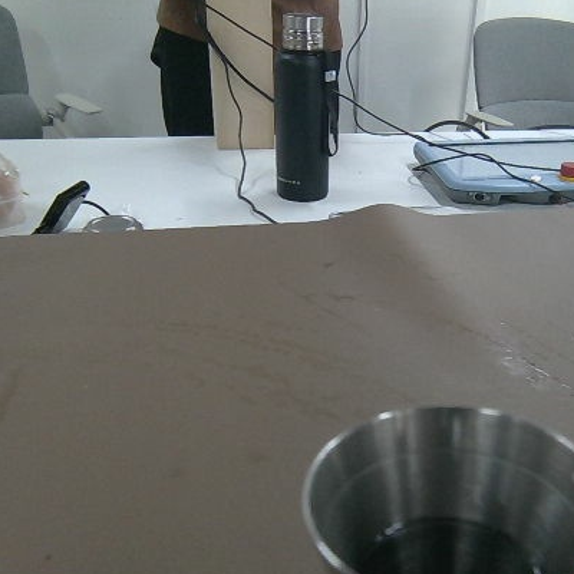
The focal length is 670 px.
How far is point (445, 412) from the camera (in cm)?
20.5
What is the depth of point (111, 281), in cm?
43.4
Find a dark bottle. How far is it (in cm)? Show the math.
Position in the image: (302, 109)
Opposite edges: (302, 13), (302, 200)
Size in pixels = 200 - 13 = 187 px
Actual size ≈ 22.5 cm
Depth = focal length · actual size / size in pixels = 670 · 22.5 / 187 = 80.6 cm
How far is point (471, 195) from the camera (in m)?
0.906
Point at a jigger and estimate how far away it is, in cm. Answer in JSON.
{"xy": [461, 523], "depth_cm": 20.3}
